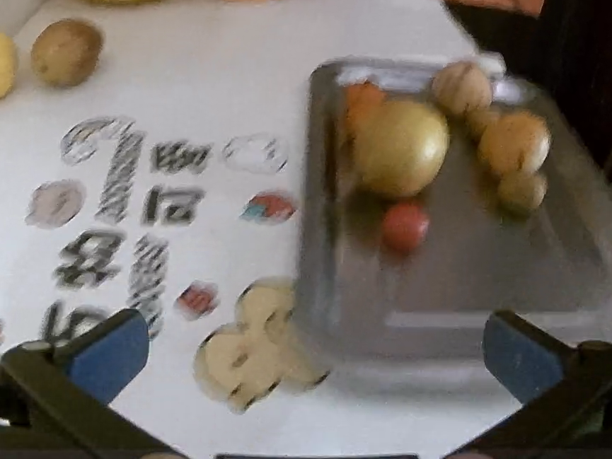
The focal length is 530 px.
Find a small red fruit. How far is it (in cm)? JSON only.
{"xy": [407, 221], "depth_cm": 28.0}
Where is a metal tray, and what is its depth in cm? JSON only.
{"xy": [572, 269], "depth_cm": 28.1}
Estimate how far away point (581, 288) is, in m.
0.27
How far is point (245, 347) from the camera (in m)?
0.23
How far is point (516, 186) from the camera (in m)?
0.31
